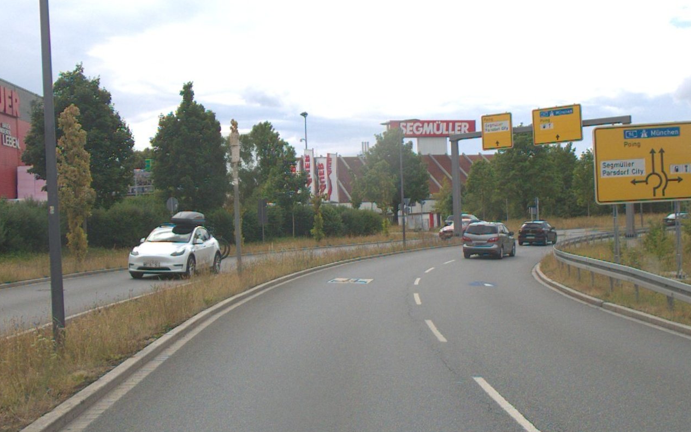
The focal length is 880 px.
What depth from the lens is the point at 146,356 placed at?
32.6 feet

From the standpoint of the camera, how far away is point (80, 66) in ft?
152

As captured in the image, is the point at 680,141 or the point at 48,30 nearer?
the point at 48,30

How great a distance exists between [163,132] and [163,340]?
1851 inches

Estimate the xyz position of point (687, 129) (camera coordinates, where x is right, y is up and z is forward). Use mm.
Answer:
(9132, 2203, 23734)

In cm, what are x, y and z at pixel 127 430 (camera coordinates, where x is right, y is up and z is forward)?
(-165, -155, 664)

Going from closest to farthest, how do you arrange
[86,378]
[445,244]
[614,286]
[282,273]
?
[86,378] → [614,286] → [282,273] → [445,244]

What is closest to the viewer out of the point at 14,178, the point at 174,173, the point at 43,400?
the point at 43,400

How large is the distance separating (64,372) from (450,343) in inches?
210

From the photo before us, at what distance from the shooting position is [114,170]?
44.4 m

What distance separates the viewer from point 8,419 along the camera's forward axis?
22.3ft

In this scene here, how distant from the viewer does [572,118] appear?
52887 mm

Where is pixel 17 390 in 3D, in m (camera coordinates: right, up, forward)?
(-2.89, -1.46, 7.71)

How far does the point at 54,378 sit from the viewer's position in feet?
28.4

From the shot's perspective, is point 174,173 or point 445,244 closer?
point 445,244

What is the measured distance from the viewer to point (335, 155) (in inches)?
3094

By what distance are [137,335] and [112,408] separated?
5567 millimetres

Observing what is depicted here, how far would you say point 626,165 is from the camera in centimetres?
2391

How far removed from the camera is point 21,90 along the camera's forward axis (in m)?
63.1

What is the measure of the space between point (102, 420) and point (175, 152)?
160ft

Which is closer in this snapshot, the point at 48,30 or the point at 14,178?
the point at 48,30

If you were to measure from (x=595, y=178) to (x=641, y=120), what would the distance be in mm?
1848

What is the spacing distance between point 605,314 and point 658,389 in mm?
8072
